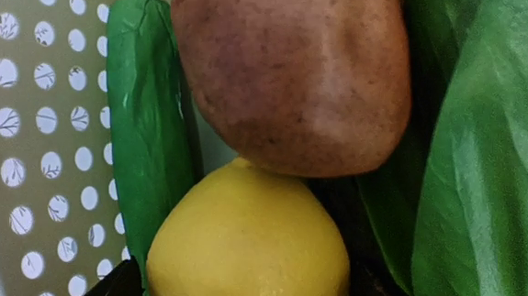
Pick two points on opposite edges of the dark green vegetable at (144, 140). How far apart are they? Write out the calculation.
Real size ≈ 2.8 cm
Opposite edges: (113, 144), (187, 135)
Size in pixels = √((187 - 113)² + (144 - 135)²) = 75 px
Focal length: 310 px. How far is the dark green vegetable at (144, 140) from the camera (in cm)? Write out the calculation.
Distance = focal length · real size / size in pixels = 310 · 2.8 / 75 = 11.6 cm
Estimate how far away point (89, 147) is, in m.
0.106
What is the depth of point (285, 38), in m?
0.061
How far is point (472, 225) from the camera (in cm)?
5.4
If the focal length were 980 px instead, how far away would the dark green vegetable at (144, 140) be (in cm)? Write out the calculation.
Distance = focal length · real size / size in pixels = 980 · 2.8 / 75 = 36.6 cm
